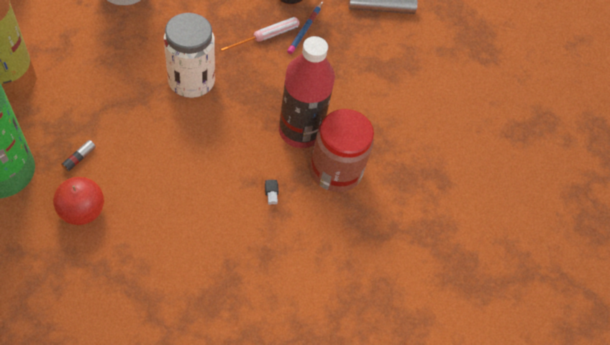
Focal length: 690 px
Tell me the distance from the viewpoint to the plug located at column 271, row 190. Answer in cm. 94.2
How far away from the viewer does the jar located at column 342, row 150 sit (cm)? 87.8
what is distance of the pen located at column 304, row 29 to the camera
Answer in cm. 110.0
Estimate the camera's range to the battery located at column 78, row 155. Answer in cm. 93.8
Distance from the pen located at column 304, row 29 to the battery located at column 78, row 155 (cm)? 40.0
Depth to the surface at column 331, row 323, please. Answer in cm. 87.2
